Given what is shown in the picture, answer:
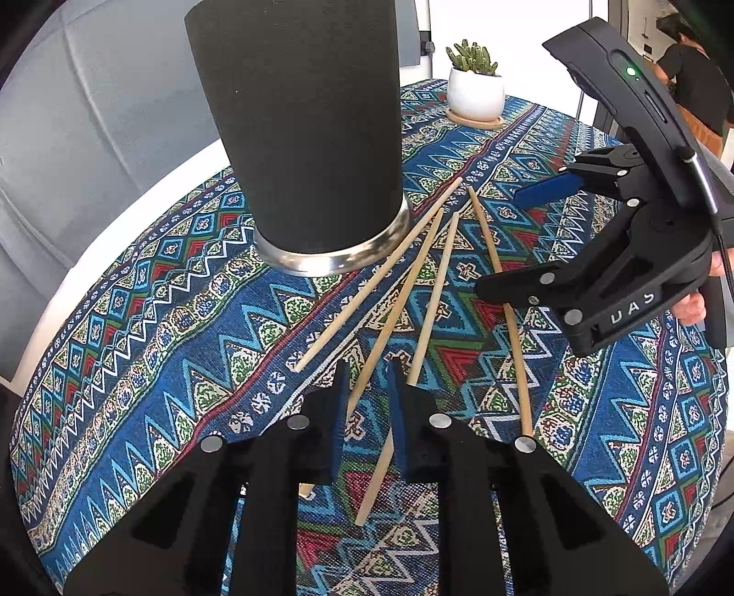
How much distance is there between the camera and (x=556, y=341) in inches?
5.09

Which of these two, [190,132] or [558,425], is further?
[190,132]

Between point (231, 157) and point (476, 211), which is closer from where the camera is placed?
point (231, 157)

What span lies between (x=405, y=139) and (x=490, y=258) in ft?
0.61

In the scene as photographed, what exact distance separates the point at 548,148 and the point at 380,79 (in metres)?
0.30

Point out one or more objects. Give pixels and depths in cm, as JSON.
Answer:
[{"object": "black cup", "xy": [298, 128], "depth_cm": 10.0}, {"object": "tabletop", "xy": [138, 320], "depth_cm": 16.3}]

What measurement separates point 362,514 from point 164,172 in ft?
1.44

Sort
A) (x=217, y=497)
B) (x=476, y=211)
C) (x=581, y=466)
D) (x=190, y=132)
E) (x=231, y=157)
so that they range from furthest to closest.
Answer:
1. (x=190, y=132)
2. (x=476, y=211)
3. (x=231, y=157)
4. (x=581, y=466)
5. (x=217, y=497)

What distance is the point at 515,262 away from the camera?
16.3 cm

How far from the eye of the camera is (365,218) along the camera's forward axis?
0.15 meters

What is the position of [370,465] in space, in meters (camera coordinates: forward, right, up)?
(0.107, 0.002, -0.071)

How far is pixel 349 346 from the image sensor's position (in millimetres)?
141

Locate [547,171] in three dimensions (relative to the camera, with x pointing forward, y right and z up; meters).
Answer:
(0.228, 0.189, 0.134)

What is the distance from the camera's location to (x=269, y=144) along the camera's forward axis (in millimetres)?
106

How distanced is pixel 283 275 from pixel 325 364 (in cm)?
6.7

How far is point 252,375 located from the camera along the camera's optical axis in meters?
0.14

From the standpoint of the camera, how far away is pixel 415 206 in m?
0.20

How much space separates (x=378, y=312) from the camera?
5.92 inches
